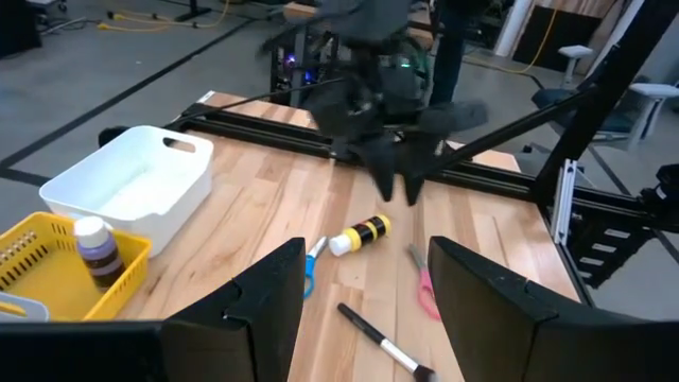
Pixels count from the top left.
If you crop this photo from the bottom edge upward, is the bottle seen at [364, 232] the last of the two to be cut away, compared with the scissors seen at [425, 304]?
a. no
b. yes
b
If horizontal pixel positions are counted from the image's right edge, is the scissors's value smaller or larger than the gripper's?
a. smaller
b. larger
a
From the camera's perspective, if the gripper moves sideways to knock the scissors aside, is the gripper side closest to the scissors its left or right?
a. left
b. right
b
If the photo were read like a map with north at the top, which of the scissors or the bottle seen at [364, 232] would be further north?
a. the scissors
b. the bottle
b
